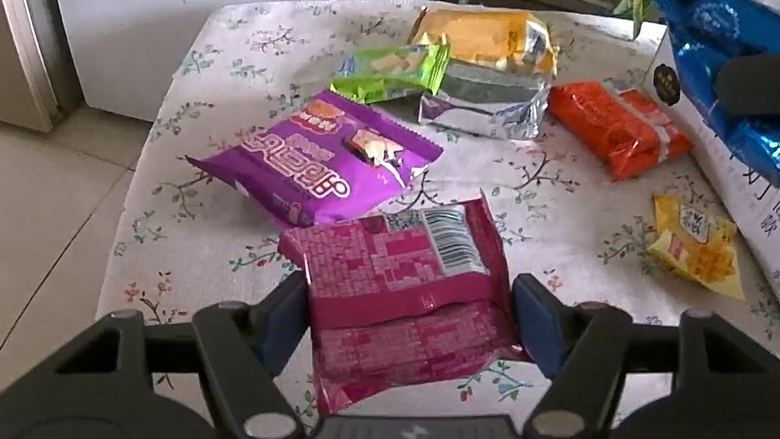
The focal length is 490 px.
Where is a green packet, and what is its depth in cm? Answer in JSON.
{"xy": [374, 75], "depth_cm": 32.6}
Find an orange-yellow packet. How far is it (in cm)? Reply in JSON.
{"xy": [696, 241], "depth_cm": 26.2}
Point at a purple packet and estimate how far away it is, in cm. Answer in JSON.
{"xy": [338, 158], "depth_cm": 25.1}
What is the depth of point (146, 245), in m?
0.231
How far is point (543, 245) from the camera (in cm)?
26.5
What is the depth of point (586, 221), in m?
0.281
